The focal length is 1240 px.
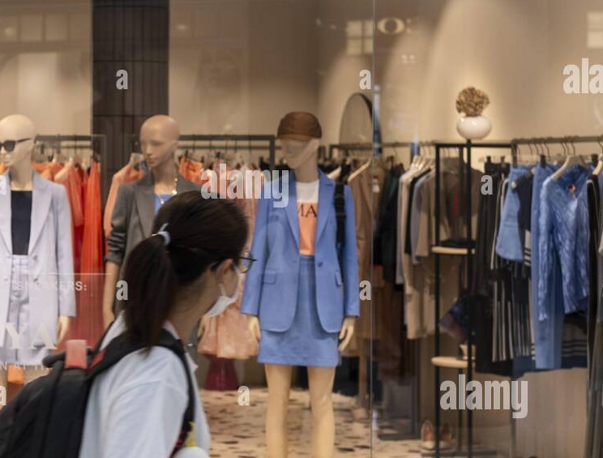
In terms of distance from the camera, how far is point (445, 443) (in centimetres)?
476

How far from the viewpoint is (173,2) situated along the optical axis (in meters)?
4.62

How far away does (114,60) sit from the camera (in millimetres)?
4595

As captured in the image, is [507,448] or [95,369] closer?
[95,369]

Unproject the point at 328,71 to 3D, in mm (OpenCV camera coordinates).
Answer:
(102, -593, 4667)

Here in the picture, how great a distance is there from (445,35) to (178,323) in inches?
106

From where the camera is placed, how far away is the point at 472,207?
16.2ft

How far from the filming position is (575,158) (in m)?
4.96

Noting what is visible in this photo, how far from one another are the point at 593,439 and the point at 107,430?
3145 millimetres

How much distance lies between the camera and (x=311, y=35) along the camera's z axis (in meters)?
4.65

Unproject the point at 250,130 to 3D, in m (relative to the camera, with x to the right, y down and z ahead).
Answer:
(-0.19, -0.37, 4.63)

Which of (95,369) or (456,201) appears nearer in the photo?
(95,369)

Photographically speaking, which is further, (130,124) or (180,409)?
(130,124)

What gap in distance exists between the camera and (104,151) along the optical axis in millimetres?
4548

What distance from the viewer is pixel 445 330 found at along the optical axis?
4857mm

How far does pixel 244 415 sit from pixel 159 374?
2467 mm

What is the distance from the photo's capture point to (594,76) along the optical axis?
488 cm

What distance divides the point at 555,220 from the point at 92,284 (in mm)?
1859

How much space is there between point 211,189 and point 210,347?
0.59 m

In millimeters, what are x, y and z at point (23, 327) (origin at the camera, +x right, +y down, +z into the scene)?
(-1032, 365, 4561)

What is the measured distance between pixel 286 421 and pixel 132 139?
3.94 feet
